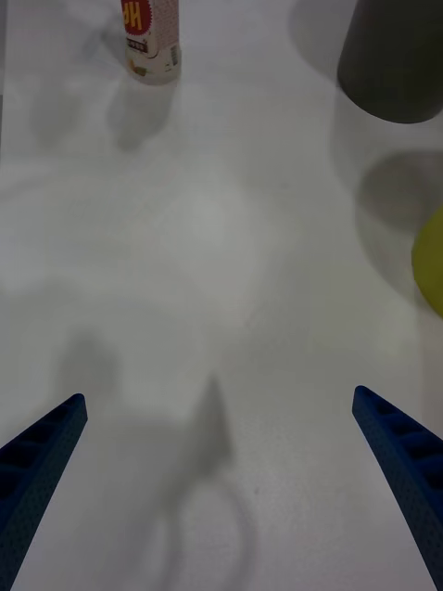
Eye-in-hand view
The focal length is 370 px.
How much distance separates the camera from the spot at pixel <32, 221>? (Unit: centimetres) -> 35.1 centimetres
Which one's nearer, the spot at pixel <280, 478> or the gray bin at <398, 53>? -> the spot at pixel <280, 478>
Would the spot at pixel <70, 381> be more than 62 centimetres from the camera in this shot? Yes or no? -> no
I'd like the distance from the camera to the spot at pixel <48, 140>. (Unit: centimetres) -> 39.2 centimetres
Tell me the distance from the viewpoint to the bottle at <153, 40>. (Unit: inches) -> 15.6 inches
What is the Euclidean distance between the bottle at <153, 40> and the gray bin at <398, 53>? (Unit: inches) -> 10.9 inches
